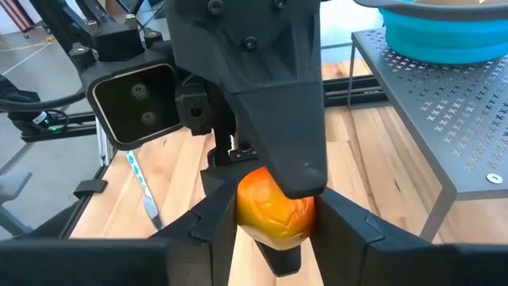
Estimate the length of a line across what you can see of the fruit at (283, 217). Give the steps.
Physical size: about 2.8 cm
Endpoints: (237, 189), (309, 233)
Apparent size = sqrt((309 - 237)^2 + (233 - 189)^2) = 84 px
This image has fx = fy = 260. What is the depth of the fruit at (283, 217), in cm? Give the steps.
Distance from the camera = focal length * physical size / apparent size = 260 * 2.8 / 84 = 8.7 cm
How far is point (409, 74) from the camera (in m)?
0.308
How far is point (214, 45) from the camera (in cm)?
9.0
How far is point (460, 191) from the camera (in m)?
0.194
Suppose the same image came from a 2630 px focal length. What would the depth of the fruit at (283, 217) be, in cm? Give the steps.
Distance from the camera = focal length * physical size / apparent size = 2630 * 2.8 / 84 = 87.7 cm
